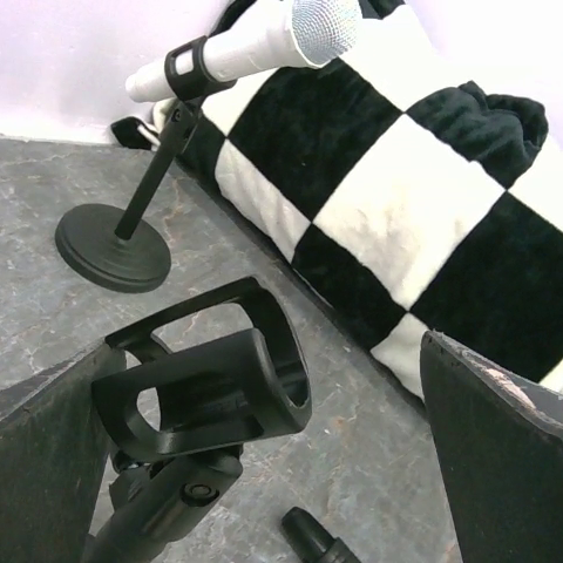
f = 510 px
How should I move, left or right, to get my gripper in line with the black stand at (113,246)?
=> Left.
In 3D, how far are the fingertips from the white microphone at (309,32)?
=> 24.1 cm.
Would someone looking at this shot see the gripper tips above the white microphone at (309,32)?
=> No.
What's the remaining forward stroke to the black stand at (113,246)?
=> 24.3 cm.
